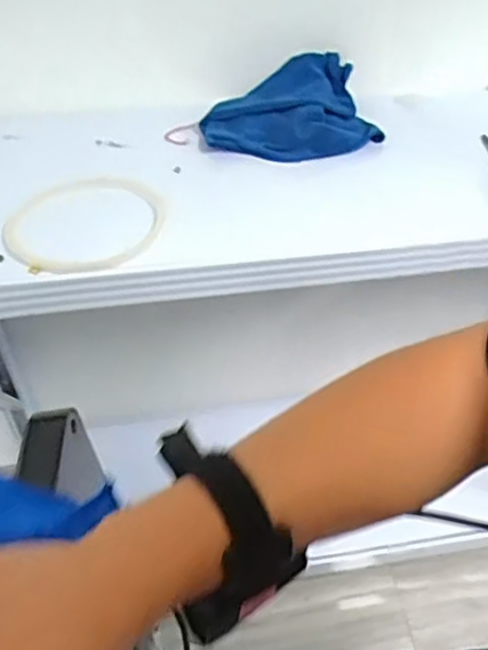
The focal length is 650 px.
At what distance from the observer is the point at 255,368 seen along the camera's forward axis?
4.979 feet

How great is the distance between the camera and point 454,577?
1393 millimetres

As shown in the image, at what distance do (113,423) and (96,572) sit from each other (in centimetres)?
121.1

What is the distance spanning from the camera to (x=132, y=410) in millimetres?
1515

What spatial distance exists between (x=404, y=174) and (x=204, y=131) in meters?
0.316

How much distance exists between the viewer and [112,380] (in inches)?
57.65

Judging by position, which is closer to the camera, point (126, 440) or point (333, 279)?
point (333, 279)

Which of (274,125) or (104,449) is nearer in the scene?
(274,125)

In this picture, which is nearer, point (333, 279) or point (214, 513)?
point (214, 513)

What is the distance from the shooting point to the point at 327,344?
147.6 centimetres

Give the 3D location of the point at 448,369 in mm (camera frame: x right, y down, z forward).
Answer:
(108, 24, 335)

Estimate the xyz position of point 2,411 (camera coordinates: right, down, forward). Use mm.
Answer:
(-484, 174, 1356)

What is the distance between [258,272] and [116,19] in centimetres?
55.3

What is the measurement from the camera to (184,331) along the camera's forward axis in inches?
56.61

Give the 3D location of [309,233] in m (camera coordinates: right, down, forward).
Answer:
(0.111, -0.155, 1.086)

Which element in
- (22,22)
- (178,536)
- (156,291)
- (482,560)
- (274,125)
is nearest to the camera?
(178,536)

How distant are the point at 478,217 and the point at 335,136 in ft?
1.081

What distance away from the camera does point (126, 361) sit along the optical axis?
145.1 cm

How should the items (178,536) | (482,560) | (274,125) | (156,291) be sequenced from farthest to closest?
(482,560), (274,125), (156,291), (178,536)

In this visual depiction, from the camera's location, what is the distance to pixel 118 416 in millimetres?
1503

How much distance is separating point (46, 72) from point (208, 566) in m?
1.121

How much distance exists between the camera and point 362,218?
106.7 cm

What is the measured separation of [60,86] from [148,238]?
57.9cm
